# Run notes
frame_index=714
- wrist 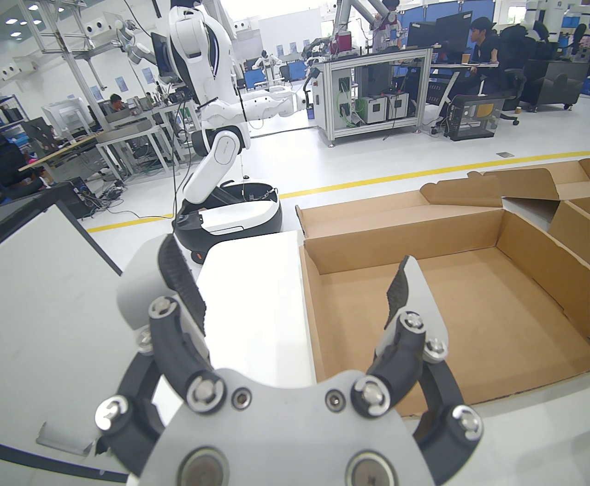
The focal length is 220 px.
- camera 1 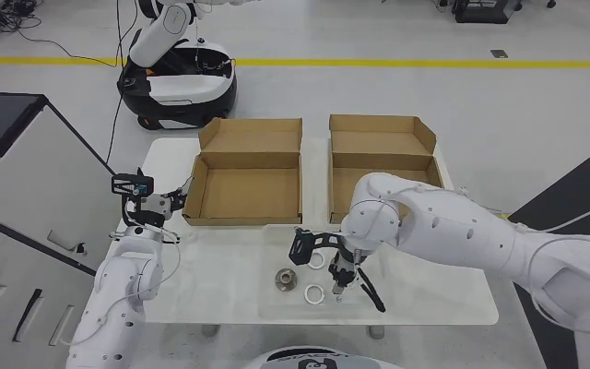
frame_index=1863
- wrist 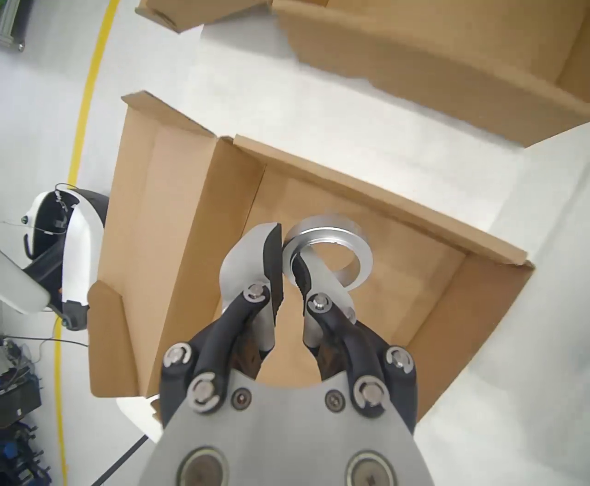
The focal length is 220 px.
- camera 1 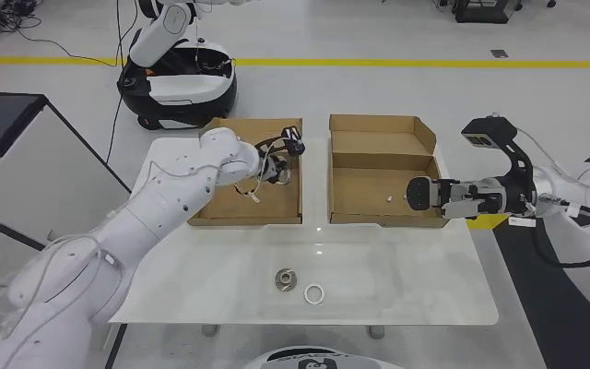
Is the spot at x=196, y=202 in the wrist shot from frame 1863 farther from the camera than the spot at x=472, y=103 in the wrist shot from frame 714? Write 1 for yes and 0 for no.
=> 0
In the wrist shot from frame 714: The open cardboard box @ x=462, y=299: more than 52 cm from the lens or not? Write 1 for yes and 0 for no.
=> 0
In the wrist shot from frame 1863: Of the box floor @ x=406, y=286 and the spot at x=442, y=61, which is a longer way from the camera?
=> box floor @ x=406, y=286
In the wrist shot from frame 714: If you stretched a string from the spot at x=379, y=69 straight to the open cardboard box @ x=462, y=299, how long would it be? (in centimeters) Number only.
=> 349
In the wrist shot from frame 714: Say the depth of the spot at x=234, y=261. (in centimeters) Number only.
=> 42
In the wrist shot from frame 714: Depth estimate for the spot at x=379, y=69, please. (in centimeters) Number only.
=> 270
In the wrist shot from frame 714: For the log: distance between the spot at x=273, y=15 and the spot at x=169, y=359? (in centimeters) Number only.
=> 595
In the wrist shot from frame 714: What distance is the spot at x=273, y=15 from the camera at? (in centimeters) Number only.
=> 397
